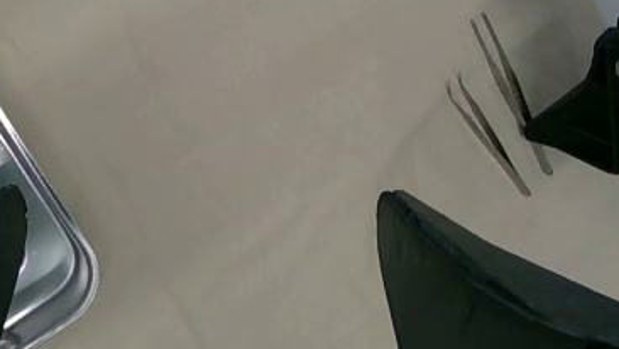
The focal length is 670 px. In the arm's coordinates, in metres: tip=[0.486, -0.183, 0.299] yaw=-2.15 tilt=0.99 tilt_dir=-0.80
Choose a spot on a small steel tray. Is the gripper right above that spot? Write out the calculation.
Small steel tray: pixel (56, 280)
Spot straight below the gripper: (81, 179)
Offset right in the picture ≈ -0.014 m
Offset up in the picture ≈ -0.058 m
Picture right, in the arm's axes = (cos(yaw), sin(yaw)) = (cos(-2.15), sin(-2.15)) = (-0.547, -0.837)
Picture up, in the arm's axes = (-sin(yaw), cos(yaw)) = (0.837, -0.547)
Move = offset right · picture right + offset up · picture up = -0.014 · (-0.547, -0.837) + (-0.058) · (0.837, -0.547) = (-0.041, 0.043) m
New position = tip + move = (0.486, -0.183) + (-0.041, 0.043) = (0.445, -0.140) m
Length of the move = √((-0.041)² + 0.043²) = 0.059 m
Lined up (within 0.02 m)? 0.059 ≥ 0.02, so no
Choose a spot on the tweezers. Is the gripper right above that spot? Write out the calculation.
Tweezers: pixel (496, 60)
Spot straight below the gripper: (81, 179)
Offset right in the picture ≈ 0.311 m
Offset up in the picture ≈ 0.092 m
Picture right, in the arm's axes = (cos(yaw), sin(yaw)) = (cos(-2.15), sin(-2.15)) = (-0.547, -0.837)
Picture up, in the arm's axes = (-sin(yaw), cos(yaw)) = (0.837, -0.547)
Move = offset right · picture right + offset up · picture up = 0.311 · (-0.547, -0.837) + 0.092 · (0.837, -0.547) = (-0.093, -0.311) m
New position = tip + move = (0.486, -0.183) + (-0.093, -0.311) = (0.393, -0.494) m
Length of the move = √((-0.093)² + (-0.311)²) = 0.325 m
Lined up (within 0.02 m)? 0.325 ≥ 0.02, so no
